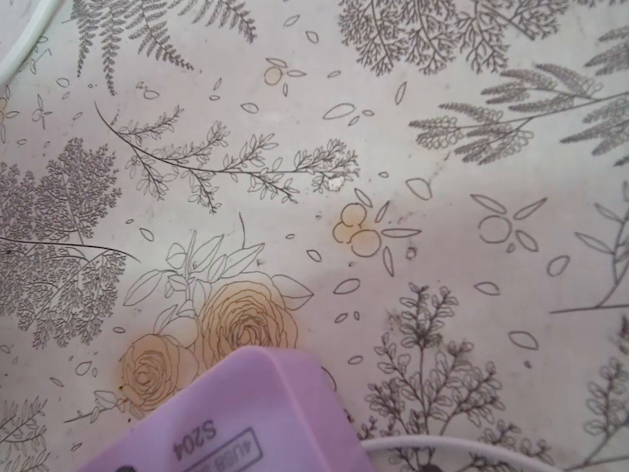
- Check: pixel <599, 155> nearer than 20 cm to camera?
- yes
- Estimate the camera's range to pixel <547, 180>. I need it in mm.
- approximately 123 mm
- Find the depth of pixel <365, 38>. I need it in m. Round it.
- approximately 0.15 m
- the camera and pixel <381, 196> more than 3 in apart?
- yes
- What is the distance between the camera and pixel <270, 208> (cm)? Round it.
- approximately 15 cm
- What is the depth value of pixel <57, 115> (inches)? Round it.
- approximately 8 in
